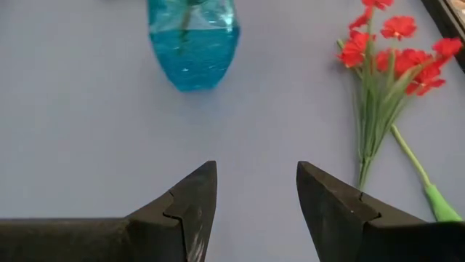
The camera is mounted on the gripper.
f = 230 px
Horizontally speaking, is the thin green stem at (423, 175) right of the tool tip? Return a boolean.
True
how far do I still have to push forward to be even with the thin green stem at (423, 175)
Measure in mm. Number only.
115
